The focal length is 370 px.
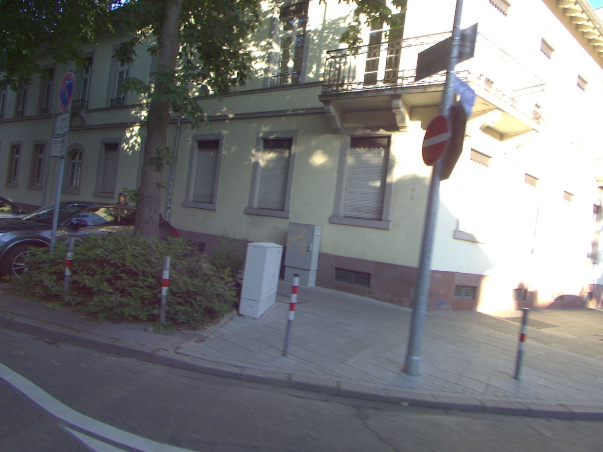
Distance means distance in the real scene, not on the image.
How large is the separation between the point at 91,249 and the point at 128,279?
68 centimetres

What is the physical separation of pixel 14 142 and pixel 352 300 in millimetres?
20358

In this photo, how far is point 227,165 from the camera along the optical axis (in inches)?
437

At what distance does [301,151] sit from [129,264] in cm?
570

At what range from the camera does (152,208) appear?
19.7 feet

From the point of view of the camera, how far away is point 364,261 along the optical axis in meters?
8.49

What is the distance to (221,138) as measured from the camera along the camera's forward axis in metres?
11.4

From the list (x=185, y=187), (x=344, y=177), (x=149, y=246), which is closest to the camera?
(x=149, y=246)

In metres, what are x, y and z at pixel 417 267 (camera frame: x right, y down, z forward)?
(2.48, 0.86, 7.92)

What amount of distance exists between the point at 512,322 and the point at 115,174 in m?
13.8

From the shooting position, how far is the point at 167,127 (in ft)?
20.2

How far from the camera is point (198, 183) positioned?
11965 millimetres

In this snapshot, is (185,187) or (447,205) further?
(185,187)

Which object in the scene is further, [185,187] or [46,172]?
[46,172]

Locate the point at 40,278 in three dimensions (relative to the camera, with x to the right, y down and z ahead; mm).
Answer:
(-3802, 739, 5485)

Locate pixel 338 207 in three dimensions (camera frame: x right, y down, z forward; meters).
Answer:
(0.90, -0.42, 9.01)

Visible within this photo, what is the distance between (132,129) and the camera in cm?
1389

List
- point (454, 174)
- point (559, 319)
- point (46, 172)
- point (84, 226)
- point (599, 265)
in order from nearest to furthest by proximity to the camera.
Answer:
point (454, 174) < point (84, 226) < point (559, 319) < point (599, 265) < point (46, 172)

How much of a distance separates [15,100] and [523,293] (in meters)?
24.5

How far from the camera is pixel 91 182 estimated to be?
15.2 metres

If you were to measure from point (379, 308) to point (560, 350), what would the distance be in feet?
10.5

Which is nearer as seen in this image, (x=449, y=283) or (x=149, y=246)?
(x=149, y=246)

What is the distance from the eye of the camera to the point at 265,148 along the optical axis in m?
10.5
